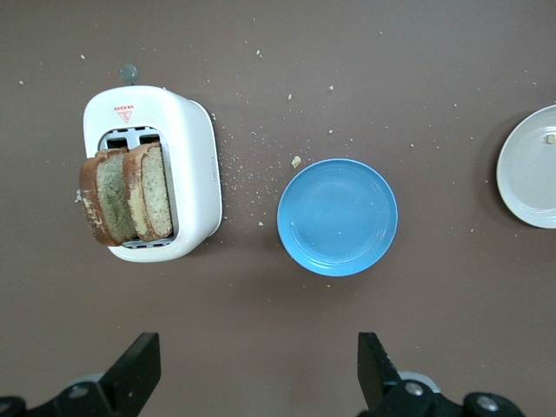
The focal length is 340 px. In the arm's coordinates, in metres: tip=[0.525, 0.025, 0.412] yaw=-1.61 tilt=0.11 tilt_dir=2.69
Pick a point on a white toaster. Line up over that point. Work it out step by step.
White toaster: at (130, 116)
Spot straight below the gripper: (285, 203)
Gap right in the image ≈ -0.178 m
Gap up in the image ≈ 0.132 m
Image right, in the arm's axes = (cos(yaw), sin(yaw)) = (cos(-1.61), sin(-1.61)) = (-0.039, -0.999)
Image up, in the arm's axes = (-sin(yaw), cos(yaw)) = (0.999, -0.039)
Move = gap right × image right + gap up × image up = -0.178 × (-0.039, -0.999) + 0.132 × (0.999, -0.039) = (0.139, 0.173) m
Target = tip + move = (0.525, 0.025) + (0.139, 0.173) = (0.664, 0.198) m
Length of the move = √(0.139² + 0.173²) = 0.222 m
Lined up before moving (within 0.02 m)? 0.222 ≥ 0.02, so no
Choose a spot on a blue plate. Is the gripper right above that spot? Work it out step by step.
Blue plate: at (336, 208)
Spot straight below the gripper: (285, 203)
Gap right in the image ≈ 0.085 m
Gap up in the image ≈ -0.011 m
Image right, in the arm's axes = (cos(yaw), sin(yaw)) = (cos(-1.61), sin(-1.61)) = (-0.039, -0.999)
Image up, in the arm's axes = (-sin(yaw), cos(yaw)) = (0.999, -0.039)
Move = gap right × image right + gap up × image up = 0.085 × (-0.039, -0.999) + (-0.011) × (0.999, -0.039) = (-0.014, -0.084) m
Target = tip + move = (0.525, 0.025) + (-0.014, -0.084) = (0.511, -0.059) m
Length of the move = √((-0.014)² + (-0.084)²) = 0.085 m
Lined up (within 0.02 m)? 0.085 ≥ 0.02, so no
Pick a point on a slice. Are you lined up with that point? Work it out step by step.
Slice: at (143, 164)
Spot straight below the gripper: (285, 203)
Gap right in the image ≈ -0.140 m
Gap up in the image ≈ 0.078 m
Image right, in the arm's axes = (cos(yaw), sin(yaw)) = (cos(-1.61), sin(-1.61)) = (-0.039, -0.999)
Image up, in the arm's axes = (-sin(yaw), cos(yaw)) = (0.999, -0.039)
Move = gap right × image right + gap up × image up = -0.140 × (-0.039, -0.999) + 0.078 × (0.999, -0.039) = (0.083, 0.137) m
Target = tip + move = (0.525, 0.025) + (0.083, 0.137) = (0.608, 0.162) m
Length of the move = √(0.083² + 0.137²) = 0.160 m
Lined up (within 0.02 m)? 0.160 ≥ 0.02, so no
